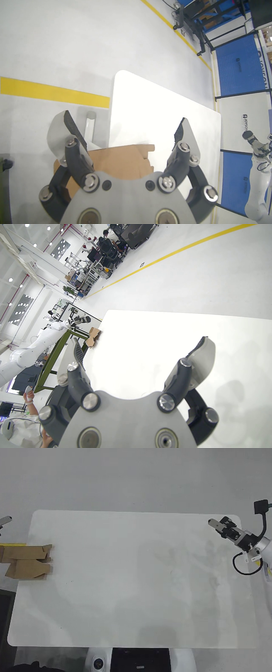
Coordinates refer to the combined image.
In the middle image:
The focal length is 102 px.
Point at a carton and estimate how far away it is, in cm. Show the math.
Position in the image: (92, 339)
Endpoints: (88, 347), (97, 328)
Span in the image = √((97 - 88)² + (347 - 328)²) = 21 px
Actual span ≈ 15.6 cm
Distance = focal length × actual span / span in the image = 102 × 15.6 / 21 = 75.8 cm
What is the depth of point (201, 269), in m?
1.172
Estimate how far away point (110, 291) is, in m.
3.217
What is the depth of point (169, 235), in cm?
215.5
